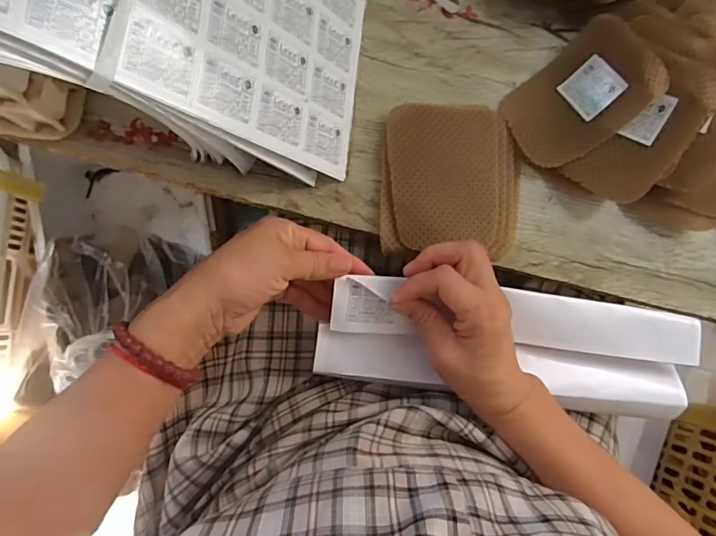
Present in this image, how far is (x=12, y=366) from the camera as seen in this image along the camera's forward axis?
2.538 ft

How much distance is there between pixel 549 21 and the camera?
44.3 cm

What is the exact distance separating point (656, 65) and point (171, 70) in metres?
0.361

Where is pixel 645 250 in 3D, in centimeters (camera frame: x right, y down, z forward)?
(26.1, -1.6, 42.2)

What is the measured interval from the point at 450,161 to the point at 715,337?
866 mm

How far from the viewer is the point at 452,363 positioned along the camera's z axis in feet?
1.095

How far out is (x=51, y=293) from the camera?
0.706 meters

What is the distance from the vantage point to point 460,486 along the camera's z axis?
0.262 meters

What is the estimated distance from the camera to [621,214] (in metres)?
0.431

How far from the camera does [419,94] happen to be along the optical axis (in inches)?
16.97

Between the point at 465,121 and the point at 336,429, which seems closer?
the point at 336,429

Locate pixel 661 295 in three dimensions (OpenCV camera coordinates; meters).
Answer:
(0.274, 0.025, 0.419)

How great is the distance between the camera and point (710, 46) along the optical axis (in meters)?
0.374

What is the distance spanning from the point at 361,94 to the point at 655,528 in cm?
40.0

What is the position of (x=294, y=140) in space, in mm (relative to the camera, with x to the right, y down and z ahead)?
(-46, -96, 373)

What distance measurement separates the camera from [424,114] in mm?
414

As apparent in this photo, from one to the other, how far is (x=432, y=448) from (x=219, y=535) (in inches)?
6.31

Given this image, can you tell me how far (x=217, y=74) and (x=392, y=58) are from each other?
177mm

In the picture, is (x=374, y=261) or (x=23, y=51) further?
(x=374, y=261)

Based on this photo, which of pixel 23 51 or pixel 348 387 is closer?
pixel 23 51

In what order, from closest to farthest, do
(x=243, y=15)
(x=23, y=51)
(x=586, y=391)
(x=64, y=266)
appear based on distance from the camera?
(x=23, y=51) < (x=243, y=15) < (x=586, y=391) < (x=64, y=266)

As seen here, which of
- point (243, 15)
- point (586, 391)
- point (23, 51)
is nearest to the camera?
point (23, 51)

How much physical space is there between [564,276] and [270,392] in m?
0.272
